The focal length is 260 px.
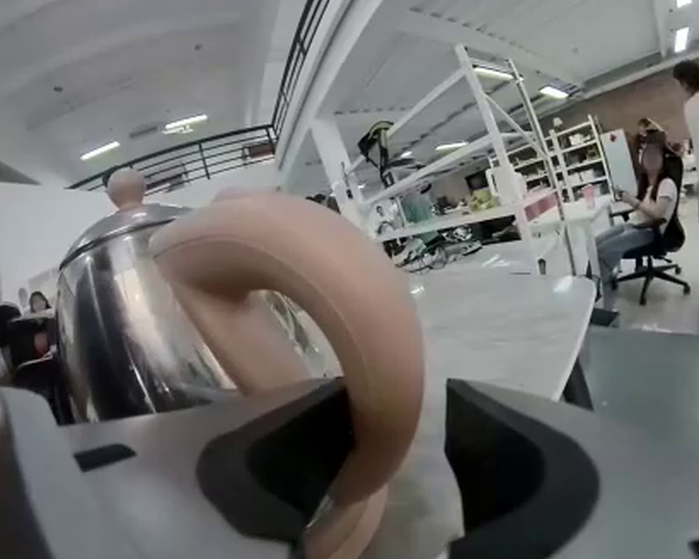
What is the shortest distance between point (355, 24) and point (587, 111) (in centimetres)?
489.3

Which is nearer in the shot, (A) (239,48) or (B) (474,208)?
(B) (474,208)

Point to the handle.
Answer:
[355,331]

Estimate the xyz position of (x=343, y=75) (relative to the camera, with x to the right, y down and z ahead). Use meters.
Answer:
(-0.121, -1.927, 2.035)

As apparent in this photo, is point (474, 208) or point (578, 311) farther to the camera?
point (474, 208)

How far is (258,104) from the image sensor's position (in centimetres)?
562.1

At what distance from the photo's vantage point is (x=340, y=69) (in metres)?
1.91

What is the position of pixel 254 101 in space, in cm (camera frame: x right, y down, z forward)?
(-253.6, -437.4, 554.0)

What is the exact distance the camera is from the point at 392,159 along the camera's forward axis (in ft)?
7.22

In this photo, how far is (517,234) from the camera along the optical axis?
215.5 cm

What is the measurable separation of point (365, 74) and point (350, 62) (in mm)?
803

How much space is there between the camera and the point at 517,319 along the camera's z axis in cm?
24.1

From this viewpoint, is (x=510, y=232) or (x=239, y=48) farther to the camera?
(x=239, y=48)

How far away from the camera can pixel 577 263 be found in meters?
1.41

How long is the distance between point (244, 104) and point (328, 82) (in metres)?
5.24

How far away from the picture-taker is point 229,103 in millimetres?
5638

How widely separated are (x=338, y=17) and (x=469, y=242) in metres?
2.24

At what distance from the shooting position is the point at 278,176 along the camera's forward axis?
5.00 meters
